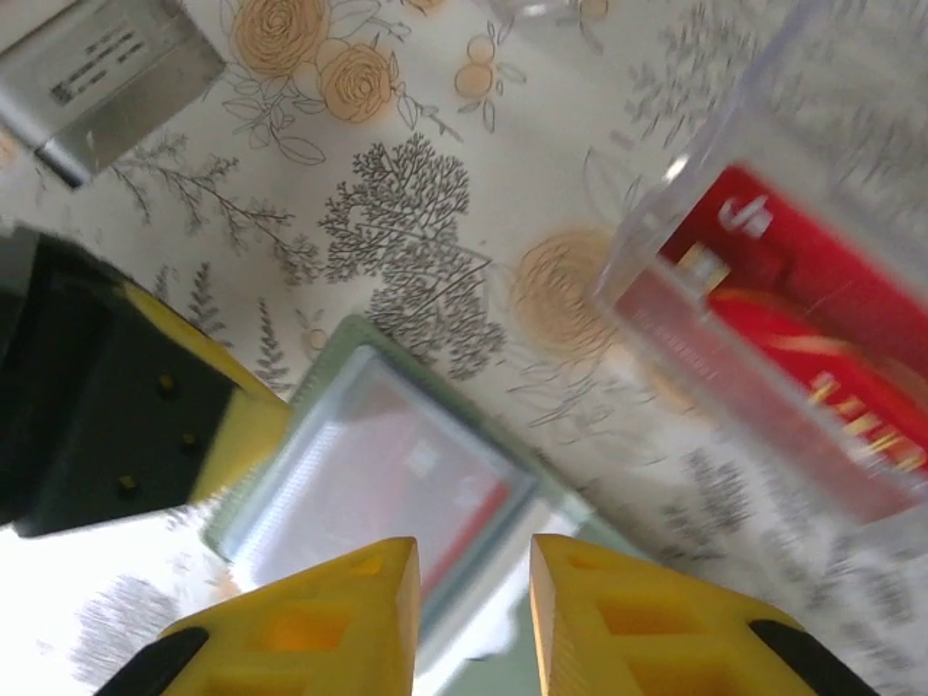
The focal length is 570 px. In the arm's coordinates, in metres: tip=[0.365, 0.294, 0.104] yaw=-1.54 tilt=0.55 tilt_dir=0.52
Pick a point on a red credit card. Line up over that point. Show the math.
Red credit card: pixel (812, 290)
Where the gripper would land: (548, 471)
Error right in the image ≈ 0.065 m
Error up in the image ≈ 0.048 m
Image right, in the arm's axes = (cos(yaw), sin(yaw)) = (cos(-1.54), sin(-1.54)) = (0.031, -1.000)
Image up, in the arm's axes = (-sin(yaw), cos(yaw)) = (1.000, 0.031)
Move = error right × image right + error up × image up = 0.065 × (0.031, -1.000) + 0.048 × (1.000, 0.031) = (0.050, -0.064) m
New position = tip + move = (0.365, 0.294) + (0.050, -0.064) = (0.415, 0.230) m
Distance to move = √(0.050² + (-0.064)²) = 0.081 m
Lined up already (within 0.02 m)? 0.081 ≥ 0.02, so no
